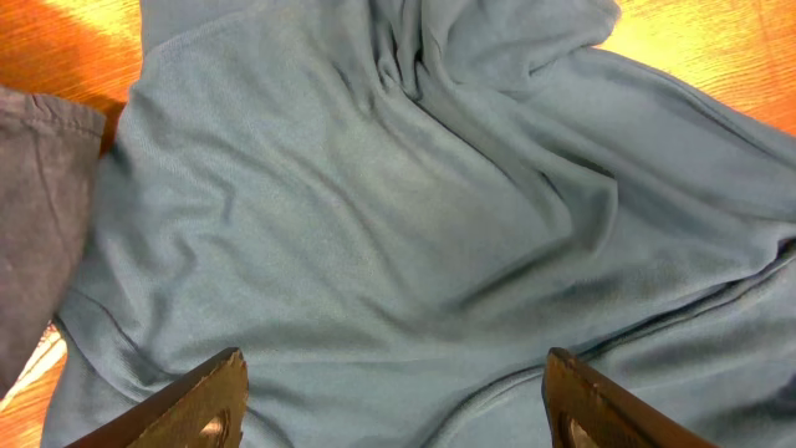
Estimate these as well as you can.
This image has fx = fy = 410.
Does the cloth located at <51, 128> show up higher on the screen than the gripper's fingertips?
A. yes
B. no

A

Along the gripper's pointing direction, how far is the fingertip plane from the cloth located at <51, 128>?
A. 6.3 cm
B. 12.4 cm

B

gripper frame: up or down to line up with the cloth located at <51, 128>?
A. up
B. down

A

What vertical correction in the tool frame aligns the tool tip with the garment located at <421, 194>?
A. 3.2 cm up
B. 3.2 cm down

B

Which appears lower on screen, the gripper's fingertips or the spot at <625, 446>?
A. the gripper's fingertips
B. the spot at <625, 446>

B

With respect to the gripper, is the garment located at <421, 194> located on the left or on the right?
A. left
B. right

B

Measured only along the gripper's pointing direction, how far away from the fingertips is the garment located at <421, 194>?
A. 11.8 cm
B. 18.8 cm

B

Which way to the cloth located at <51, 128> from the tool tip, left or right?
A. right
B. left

B

